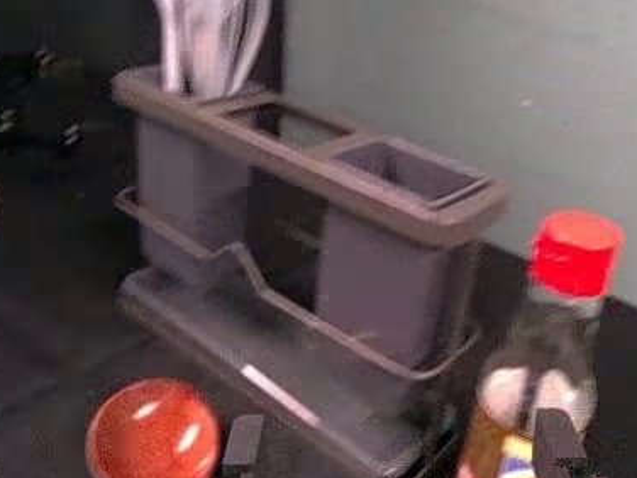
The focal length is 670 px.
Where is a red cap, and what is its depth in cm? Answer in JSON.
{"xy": [576, 246], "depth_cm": 24.3}
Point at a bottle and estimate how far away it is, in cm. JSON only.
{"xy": [542, 368], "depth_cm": 26.8}
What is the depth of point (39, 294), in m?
0.458
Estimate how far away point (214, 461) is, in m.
0.334
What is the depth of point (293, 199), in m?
0.641
